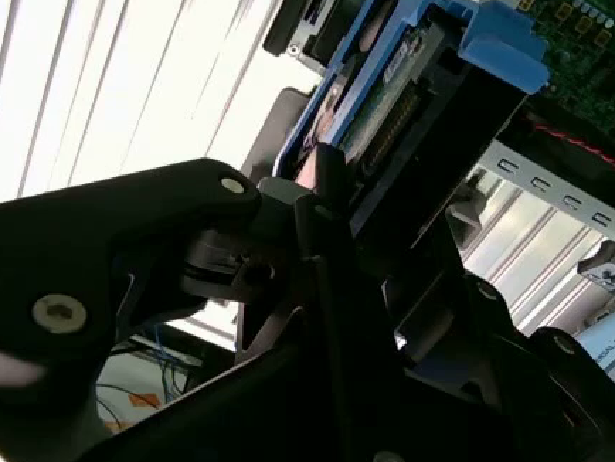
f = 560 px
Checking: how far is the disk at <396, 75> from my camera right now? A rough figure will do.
Close to 14 centimeters.
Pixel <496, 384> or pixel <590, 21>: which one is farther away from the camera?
I'd go with pixel <590, 21>.
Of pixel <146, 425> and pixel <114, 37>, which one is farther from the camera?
Pixel <114, 37> is more distant.
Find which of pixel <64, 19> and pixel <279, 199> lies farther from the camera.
My answer is pixel <64, 19>.
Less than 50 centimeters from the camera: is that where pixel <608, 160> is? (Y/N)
Y
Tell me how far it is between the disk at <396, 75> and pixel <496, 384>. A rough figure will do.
Close to 8 centimeters.
